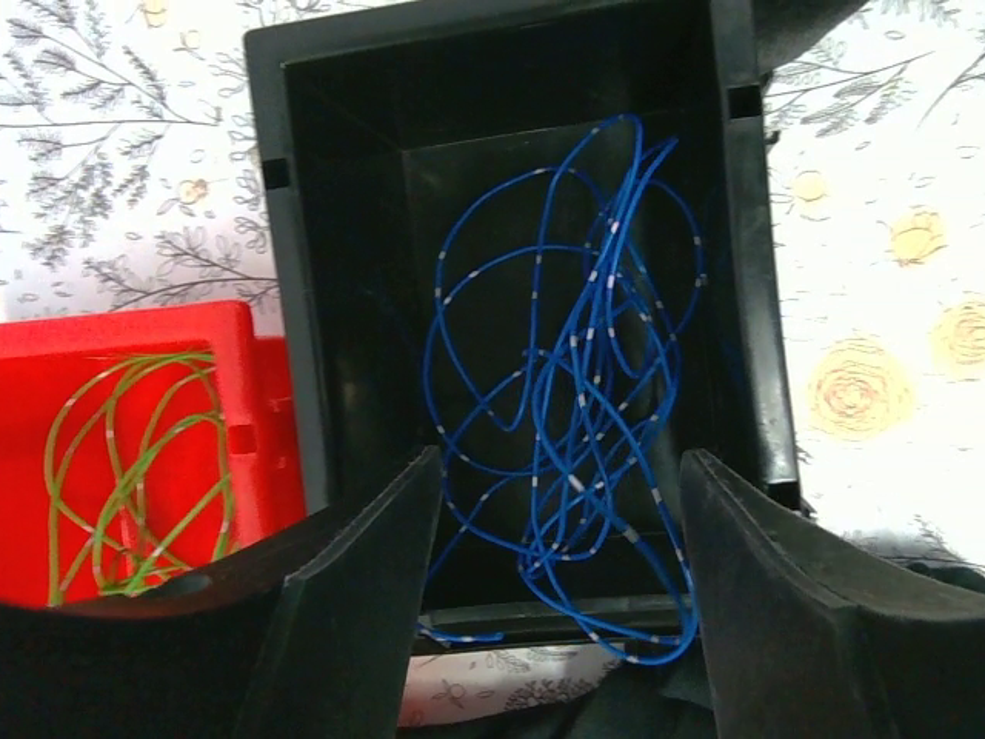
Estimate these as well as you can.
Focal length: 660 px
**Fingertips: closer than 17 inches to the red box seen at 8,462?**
Yes

